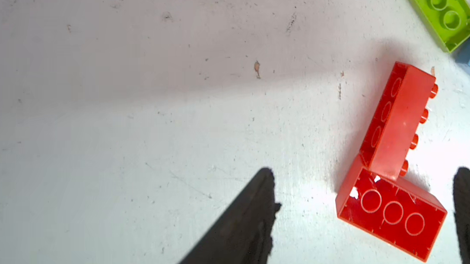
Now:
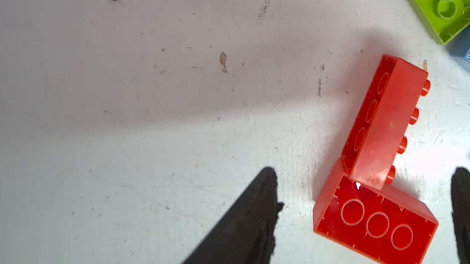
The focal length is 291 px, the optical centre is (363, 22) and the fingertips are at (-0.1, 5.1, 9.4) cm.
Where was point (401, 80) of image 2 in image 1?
[412, 84]
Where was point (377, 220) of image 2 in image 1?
[392, 208]
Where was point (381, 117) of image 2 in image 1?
[395, 117]
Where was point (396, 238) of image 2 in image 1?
[409, 225]
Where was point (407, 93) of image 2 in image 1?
[417, 96]
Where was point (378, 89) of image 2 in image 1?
[391, 92]
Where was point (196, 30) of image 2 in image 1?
[234, 42]
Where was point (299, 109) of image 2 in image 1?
[322, 111]
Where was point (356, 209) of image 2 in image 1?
[374, 198]
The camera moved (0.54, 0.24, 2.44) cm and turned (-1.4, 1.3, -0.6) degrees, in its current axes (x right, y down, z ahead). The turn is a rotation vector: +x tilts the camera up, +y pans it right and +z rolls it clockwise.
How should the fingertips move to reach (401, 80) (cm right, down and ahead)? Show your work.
Match in image 1: (412, 84)
Lens distortion: small
With the camera's turn undone = (412, 84) rotated by (1.4, -1.3, 0.6) degrees = (404, 77)
Shift in x = 404 − 401 = 3 px, too small to triangulate
Estimated depth ≈ 15.5 cm
Right of the camera ≈ 2.0 cm
Down from the camera ≈ 2.9 cm
From the fingertips = (right, down, depth) − fingertips = (2.0, 2.9, 15.5) − (-0.1, 5.1, 9.4) = (2.1, -2.2, 6.1) cm
If I closed now, would that point be between the fingertips? no
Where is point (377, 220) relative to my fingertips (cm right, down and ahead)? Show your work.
Match in image 1: (392, 208)
Lens distortion: small
With the camera's turn undone = (392, 208) rotated by (1.4, -1.3, 0.6) degrees = (383, 198)
Shift in y = 198 − 220 = -22 px
Pixels from centre = 198 − 22 = 176 px
Depth = (focal length × move down − pixels from centre × move ahead) ÷ shift = (291 × 0.24 − 176 × 2.44) ÷ (-22) = (69.84 − 429.44) ÷ (-22) = -359.6 ÷ (-22) = 16.3 cm
Right of the camera ≈ 0.8 cm
Down from the camera ≈ 10.4 cm
From the fingertips = (right, down, depth) − fingertips = (0.8, 10.4, 16.3) − (-0.1, 5.1, 9.4) = (0.9, 5.3, 6.9) cm
If I closed now, would that point be between the fingertips? no
